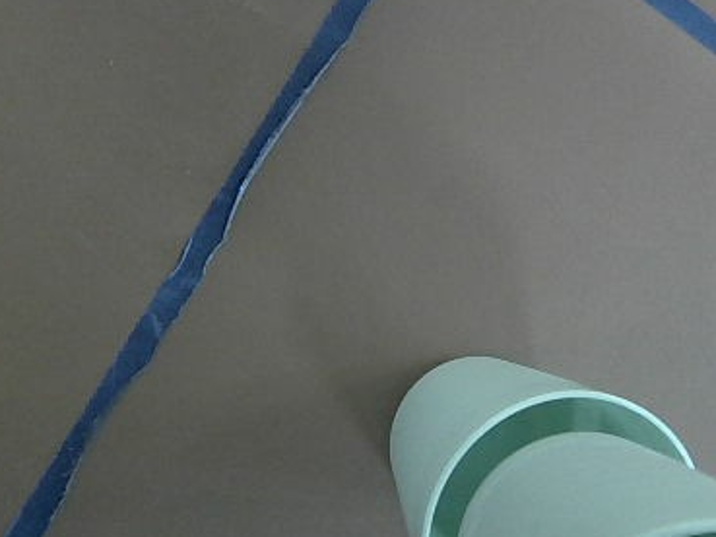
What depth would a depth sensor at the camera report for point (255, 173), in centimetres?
Point (255, 173) sits about 28.1 cm away.

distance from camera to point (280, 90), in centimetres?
It's roughly 27.8 cm from the lens.

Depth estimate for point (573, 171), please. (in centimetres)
Approximately 29.7 cm.

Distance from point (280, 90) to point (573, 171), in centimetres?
I'd say 10.1 cm.

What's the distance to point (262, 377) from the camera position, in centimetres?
Approximately 29.1 cm.

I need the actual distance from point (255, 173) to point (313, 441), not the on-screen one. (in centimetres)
approx 8.8 cm

